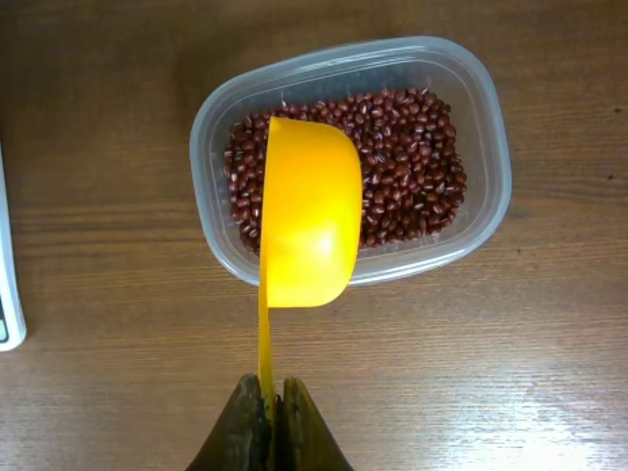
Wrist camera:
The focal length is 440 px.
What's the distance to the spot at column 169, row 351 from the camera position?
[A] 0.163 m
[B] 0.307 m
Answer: [B]
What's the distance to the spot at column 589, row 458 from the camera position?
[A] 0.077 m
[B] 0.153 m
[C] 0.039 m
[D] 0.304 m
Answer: [D]
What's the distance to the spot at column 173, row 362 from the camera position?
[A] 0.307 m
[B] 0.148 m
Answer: [A]
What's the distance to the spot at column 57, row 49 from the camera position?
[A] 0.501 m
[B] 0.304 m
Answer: [B]
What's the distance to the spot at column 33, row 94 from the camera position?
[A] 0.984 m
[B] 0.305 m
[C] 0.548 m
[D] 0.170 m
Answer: [B]
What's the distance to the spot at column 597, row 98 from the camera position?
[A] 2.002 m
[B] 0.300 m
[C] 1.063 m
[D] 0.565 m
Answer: [B]
